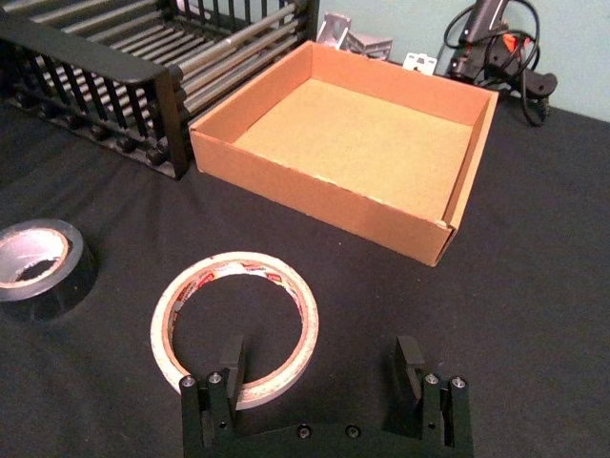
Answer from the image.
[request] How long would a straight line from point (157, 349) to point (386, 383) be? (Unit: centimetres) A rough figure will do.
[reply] ~12 centimetres
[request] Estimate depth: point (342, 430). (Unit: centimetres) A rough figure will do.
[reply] ~12 centimetres
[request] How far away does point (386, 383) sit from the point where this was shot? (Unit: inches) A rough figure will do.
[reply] ~8 inches
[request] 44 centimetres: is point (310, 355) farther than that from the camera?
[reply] no
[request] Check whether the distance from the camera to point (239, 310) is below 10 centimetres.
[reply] no
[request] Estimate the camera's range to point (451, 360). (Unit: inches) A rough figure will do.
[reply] ~8 inches
